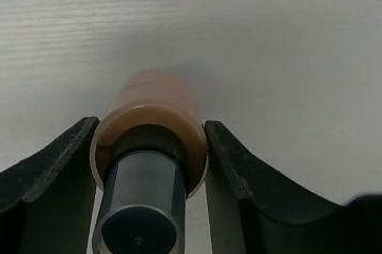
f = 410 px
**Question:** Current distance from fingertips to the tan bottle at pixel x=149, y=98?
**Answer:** I'd put it at 29 millimeters.

